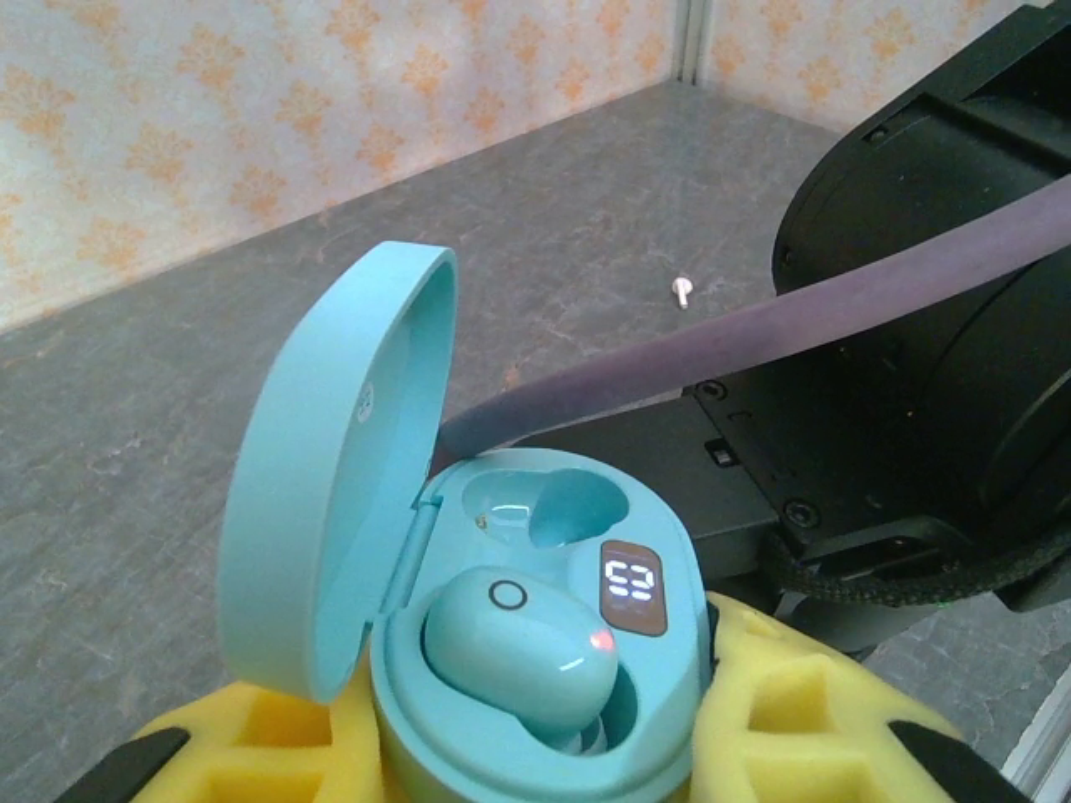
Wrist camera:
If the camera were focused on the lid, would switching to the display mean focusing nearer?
No.
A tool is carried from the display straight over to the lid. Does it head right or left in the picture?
Left.
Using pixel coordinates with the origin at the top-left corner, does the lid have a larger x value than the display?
No.
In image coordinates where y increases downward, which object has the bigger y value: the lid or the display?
The display.
